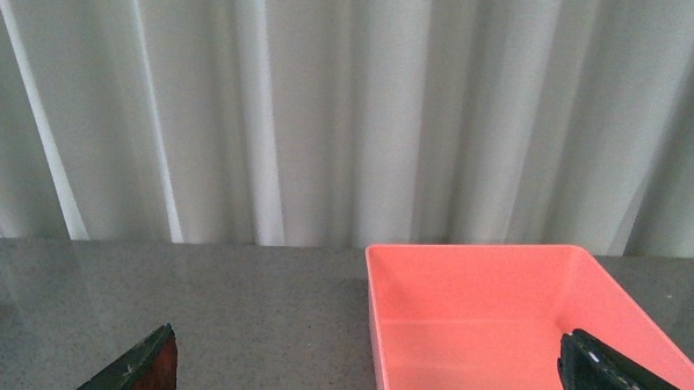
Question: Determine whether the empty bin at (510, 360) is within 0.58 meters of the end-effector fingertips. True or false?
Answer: true

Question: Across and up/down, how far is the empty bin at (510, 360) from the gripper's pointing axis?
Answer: right by 0.191 meters, down by 0.290 meters

